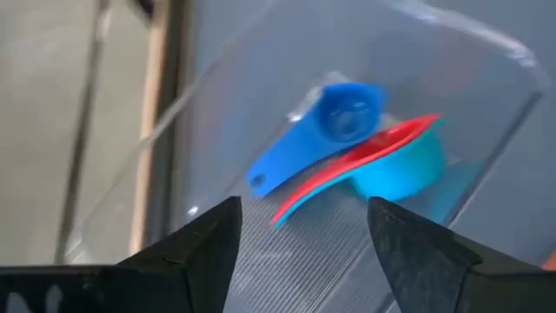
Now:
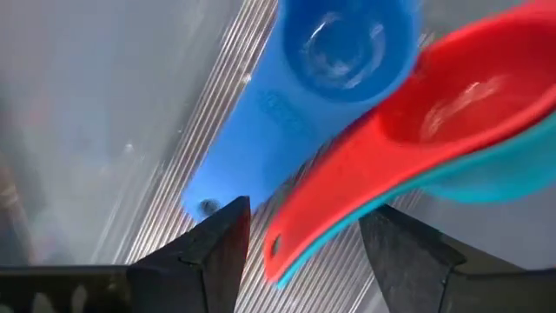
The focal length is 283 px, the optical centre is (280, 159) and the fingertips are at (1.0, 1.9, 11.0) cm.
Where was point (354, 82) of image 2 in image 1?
[349, 136]
